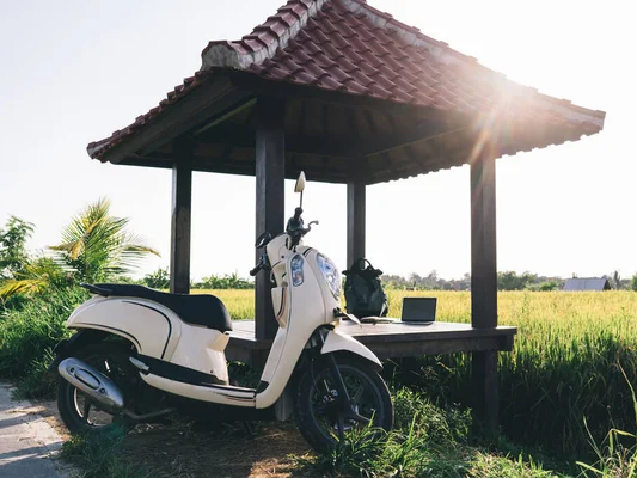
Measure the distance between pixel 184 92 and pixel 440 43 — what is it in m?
2.53

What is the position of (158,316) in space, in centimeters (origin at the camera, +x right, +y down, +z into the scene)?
(-96, 46, 439)

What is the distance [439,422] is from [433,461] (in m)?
1.58

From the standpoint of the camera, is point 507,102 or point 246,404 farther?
point 507,102

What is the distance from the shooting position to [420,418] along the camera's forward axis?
213 inches

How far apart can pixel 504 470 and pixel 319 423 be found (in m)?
1.12

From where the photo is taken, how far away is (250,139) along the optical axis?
699 centimetres

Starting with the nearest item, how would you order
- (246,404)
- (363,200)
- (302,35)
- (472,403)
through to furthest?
(246,404)
(302,35)
(472,403)
(363,200)

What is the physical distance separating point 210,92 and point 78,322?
5.54 feet

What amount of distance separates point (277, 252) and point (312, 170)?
394 cm

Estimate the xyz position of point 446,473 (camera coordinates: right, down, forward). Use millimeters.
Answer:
(678, 1245, 3867)

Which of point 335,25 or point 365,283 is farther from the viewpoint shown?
point 365,283

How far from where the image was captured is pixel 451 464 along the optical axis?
13.1ft

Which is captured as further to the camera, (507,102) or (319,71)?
(507,102)

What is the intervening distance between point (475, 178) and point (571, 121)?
0.90 metres

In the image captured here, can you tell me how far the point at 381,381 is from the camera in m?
4.20

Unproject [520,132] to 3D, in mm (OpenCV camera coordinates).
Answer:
(1750, -927, 6316)

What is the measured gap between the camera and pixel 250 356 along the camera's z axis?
493 centimetres

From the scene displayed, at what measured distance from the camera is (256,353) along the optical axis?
4.86m

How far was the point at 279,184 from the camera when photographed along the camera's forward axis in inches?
193

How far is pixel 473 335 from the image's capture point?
19.6ft

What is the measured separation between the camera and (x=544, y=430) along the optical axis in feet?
20.4

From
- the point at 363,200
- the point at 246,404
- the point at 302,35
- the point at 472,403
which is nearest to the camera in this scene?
the point at 246,404
